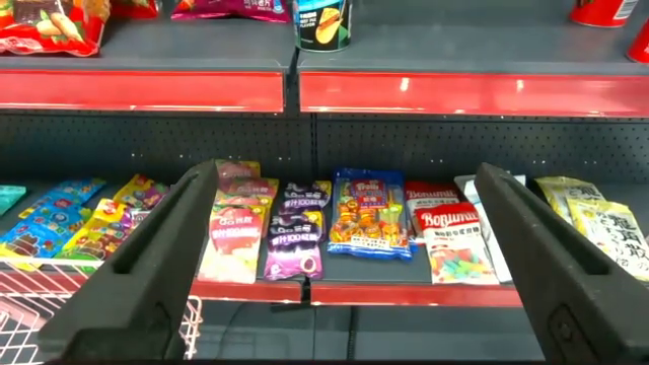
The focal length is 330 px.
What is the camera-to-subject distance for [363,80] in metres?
0.33

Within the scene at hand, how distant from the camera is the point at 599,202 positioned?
2.389ft

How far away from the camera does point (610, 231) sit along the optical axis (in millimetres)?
671

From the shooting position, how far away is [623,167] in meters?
0.79

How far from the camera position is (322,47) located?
1.178ft

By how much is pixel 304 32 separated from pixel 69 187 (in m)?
0.75

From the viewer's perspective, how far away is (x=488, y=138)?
73.8 centimetres

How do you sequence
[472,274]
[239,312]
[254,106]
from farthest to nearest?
1. [239,312]
2. [472,274]
3. [254,106]

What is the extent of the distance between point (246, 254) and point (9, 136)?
645mm

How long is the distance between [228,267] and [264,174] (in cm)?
27.1

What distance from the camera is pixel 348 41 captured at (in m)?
0.37

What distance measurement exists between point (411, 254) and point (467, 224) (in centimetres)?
13.2

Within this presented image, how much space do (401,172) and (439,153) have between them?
0.10 metres

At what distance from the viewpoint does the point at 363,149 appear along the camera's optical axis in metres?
0.76

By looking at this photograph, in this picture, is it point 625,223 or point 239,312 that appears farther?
point 239,312

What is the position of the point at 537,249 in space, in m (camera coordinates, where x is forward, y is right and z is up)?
(0.088, 0.057, -0.016)

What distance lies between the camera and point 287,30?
417 mm

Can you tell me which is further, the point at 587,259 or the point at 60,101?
the point at 60,101

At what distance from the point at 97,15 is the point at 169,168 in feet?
1.52

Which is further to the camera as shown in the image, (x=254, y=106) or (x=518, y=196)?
(x=254, y=106)

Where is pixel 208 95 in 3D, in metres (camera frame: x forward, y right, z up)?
(0.339, -0.122, 0.097)

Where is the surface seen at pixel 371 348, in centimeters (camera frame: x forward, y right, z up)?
(91.4, 12.7, -44.4)

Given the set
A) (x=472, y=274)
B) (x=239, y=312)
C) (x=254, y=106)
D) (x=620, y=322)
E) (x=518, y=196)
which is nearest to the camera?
(x=620, y=322)
